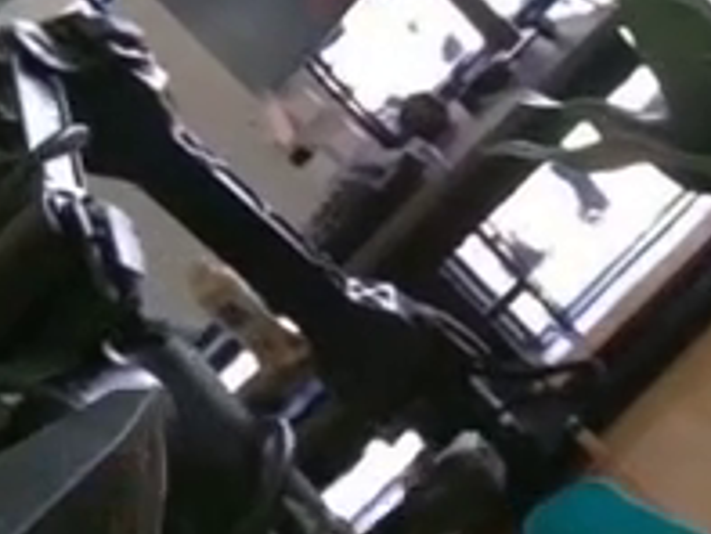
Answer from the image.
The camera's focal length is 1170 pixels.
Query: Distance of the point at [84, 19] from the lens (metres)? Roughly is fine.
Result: 0.67 m.
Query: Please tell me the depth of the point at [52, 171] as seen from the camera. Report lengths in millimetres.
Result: 510 mm.
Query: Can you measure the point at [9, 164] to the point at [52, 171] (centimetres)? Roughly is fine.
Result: 3 cm.
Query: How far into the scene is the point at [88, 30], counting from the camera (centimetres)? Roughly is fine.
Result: 66 cm.
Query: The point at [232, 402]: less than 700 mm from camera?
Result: Yes.
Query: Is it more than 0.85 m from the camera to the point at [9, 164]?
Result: No.
